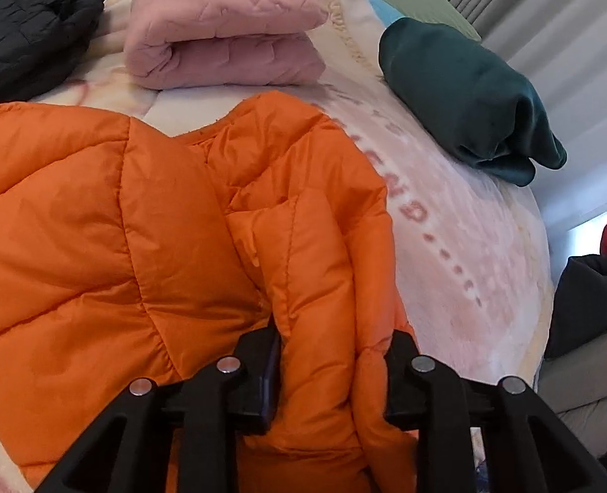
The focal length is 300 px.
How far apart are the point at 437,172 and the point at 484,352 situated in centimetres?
20.8

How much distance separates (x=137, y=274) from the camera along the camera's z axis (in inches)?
4.20

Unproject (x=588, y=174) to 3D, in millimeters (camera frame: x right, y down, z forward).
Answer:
(870, -212, 610)

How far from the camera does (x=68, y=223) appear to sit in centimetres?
10.2

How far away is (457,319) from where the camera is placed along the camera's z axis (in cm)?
25.9

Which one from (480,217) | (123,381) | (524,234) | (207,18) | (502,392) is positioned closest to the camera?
(502,392)

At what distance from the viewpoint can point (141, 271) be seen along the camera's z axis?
107 mm

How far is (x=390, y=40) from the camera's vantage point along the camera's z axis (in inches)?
15.51

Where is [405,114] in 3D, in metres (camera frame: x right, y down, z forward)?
(0.146, -0.193, 0.396)

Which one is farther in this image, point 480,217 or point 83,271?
point 480,217

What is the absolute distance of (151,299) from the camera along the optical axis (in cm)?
10.8

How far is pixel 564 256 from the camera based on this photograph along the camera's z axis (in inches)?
26.27

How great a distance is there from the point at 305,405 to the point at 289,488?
0.099 feet

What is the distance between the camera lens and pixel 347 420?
0.257ft

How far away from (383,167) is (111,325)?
274mm

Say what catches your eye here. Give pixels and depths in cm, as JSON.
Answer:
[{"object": "bed", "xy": [481, 255], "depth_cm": 29.6}, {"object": "pink quilted garment", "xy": [225, 38], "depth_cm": 25.2}, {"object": "orange quilted puffer jacket", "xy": [86, 225], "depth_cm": 10.5}, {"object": "dark teal garment", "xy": [467, 102], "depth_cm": 29.3}]

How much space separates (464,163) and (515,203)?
13.1 cm

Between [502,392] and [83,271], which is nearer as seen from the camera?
[502,392]
